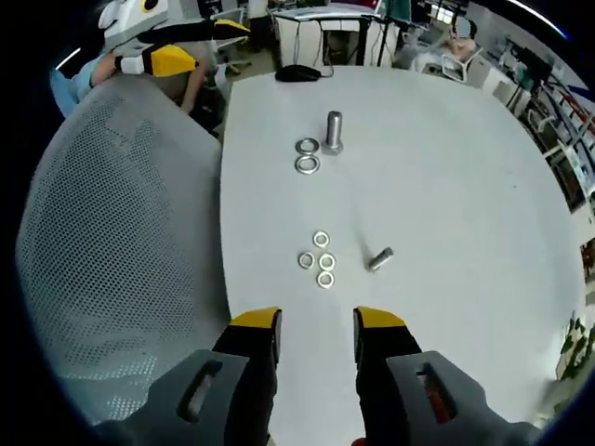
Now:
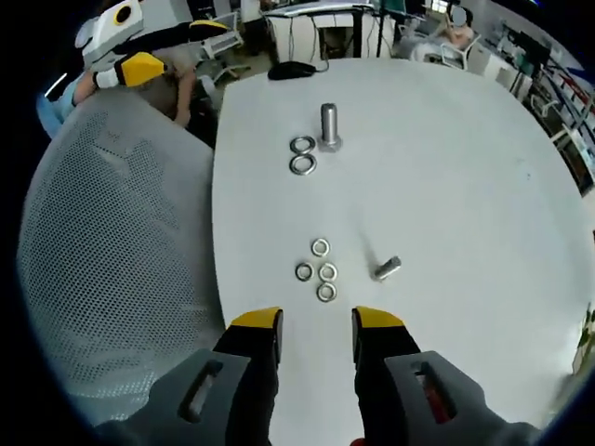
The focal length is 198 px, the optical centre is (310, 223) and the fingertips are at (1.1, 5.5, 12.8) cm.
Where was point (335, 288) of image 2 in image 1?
[333, 277]
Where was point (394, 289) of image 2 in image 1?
[386, 279]
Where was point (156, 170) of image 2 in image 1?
[165, 158]
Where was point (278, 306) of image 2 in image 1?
[277, 306]
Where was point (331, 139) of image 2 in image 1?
[334, 144]
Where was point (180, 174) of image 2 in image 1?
[187, 163]
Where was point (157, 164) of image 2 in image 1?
[165, 152]
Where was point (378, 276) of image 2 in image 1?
[372, 267]
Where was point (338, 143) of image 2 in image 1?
[340, 147]
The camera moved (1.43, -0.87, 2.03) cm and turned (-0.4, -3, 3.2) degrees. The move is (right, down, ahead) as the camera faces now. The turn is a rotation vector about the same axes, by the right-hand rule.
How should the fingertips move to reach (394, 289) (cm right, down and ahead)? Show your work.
Match in image 1: (386, 279)
Lens distortion: too large to triangulate
Depth by eye ~ 17.6 cm
Right of the camera ~ 8.4 cm
Down from the camera ~ 6.6 cm
From the fingertips = (right, down, depth) - fingertips = (8.4, 6.6, 17.6) - (1.1, 5.5, 12.8) = (7.3, 1.1, 4.8) cm
Between the fingers? no
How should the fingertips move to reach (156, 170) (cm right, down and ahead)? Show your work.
Match in image 1: (165, 158)
Lens distortion: too large to triangulate
Depth by eye ~ 19.6 cm
Right of the camera ~ -20.3 cm
Down from the camera ~ -7.0 cm
From the fingertips = (right, down, depth) - fingertips = (-20.3, -7.0, 19.6) - (1.1, 5.5, 12.8) = (-21.4, -12.5, 6.8) cm
Between the fingers? no
